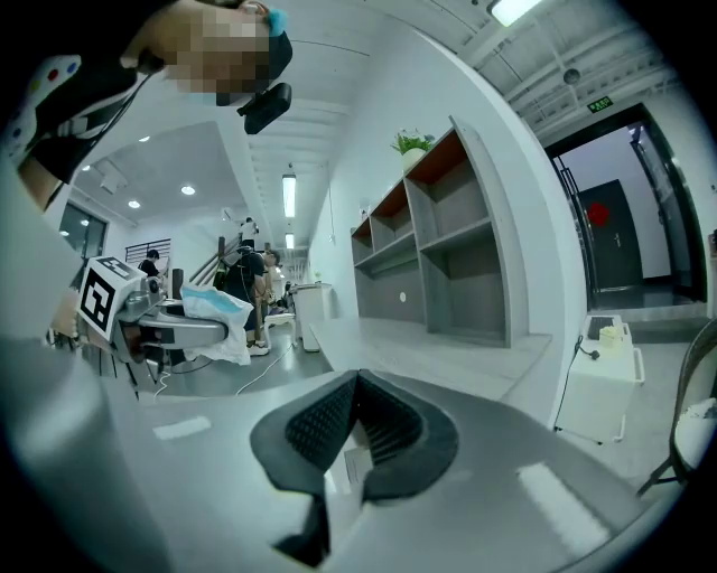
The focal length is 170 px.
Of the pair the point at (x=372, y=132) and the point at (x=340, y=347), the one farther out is the point at (x=372, y=132).
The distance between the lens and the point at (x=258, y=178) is 241.1cm.
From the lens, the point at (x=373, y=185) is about 106.2cm away.
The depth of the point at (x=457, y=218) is 51.5cm.
